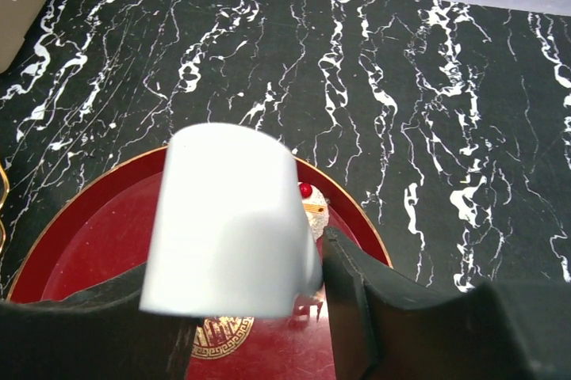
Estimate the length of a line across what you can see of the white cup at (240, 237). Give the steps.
True size ~ 4.5 cm
Edge pixels: (227, 315), (258, 132)
Apparent size = sqrt((258 - 227)**2 + (315 - 132)**2) = 186 px
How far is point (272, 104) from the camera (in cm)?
37.1
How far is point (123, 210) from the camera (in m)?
0.31
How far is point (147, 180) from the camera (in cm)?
32.3
